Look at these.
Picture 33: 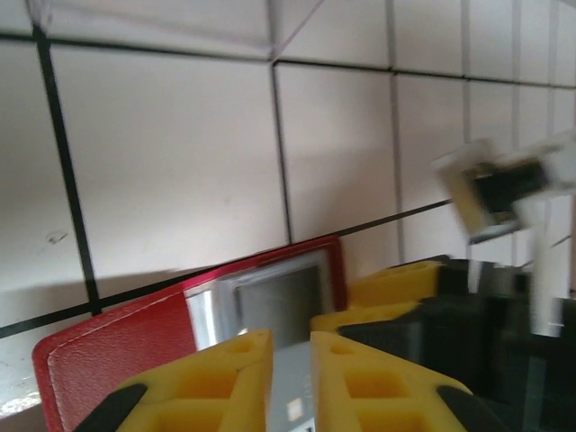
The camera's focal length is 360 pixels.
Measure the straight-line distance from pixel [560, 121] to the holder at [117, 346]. 0.539 m.
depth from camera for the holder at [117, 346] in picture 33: 0.138 m.
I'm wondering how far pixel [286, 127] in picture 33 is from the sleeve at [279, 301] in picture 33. 0.093 m.
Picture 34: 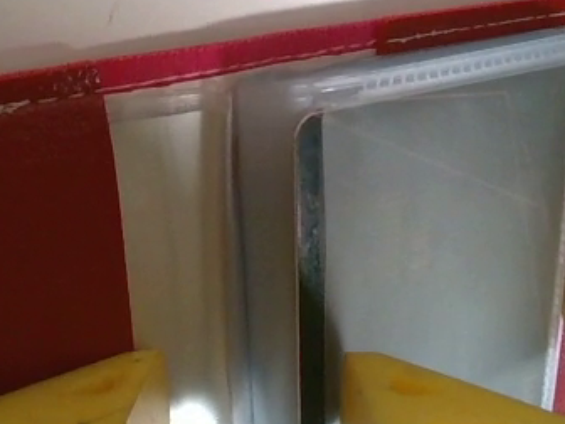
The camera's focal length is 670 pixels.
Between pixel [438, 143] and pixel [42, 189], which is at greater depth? Pixel [438, 143].
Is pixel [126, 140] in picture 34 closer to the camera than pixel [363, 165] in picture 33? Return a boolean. True
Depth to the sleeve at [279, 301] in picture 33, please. 0.184 m.
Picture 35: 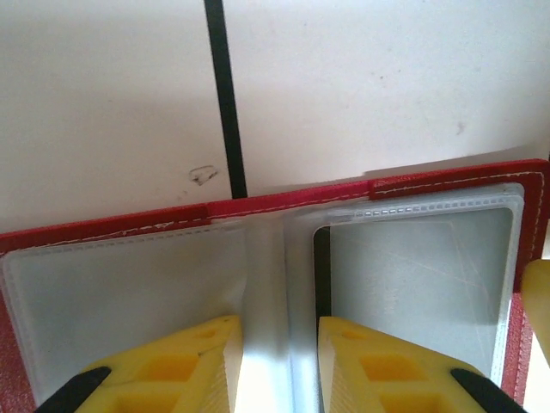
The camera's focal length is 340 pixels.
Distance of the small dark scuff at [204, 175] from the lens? 0.082 m.
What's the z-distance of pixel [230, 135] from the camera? 0.080 m.
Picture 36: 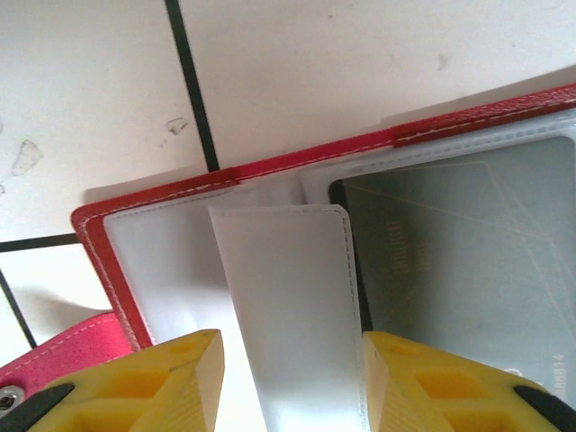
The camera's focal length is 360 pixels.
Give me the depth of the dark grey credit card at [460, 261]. 0.091 m.
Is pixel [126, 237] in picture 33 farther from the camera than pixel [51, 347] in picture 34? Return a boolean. True
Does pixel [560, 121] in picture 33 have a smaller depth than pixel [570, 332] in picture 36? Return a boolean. False
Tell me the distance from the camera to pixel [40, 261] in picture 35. 0.077 m.
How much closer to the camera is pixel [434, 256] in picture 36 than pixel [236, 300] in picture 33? 0.078 m.
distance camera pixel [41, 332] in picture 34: 0.080 m.
